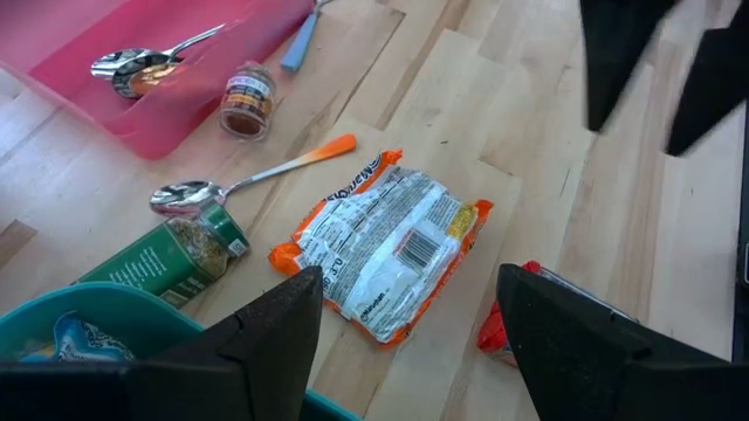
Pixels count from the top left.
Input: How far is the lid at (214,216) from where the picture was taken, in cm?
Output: Approximately 25.6 cm
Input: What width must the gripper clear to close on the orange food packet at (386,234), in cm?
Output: Approximately 10.2 cm
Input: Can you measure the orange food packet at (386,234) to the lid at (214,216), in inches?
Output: Approximately 4.6 in
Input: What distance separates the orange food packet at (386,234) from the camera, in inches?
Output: Approximately 10.4 in
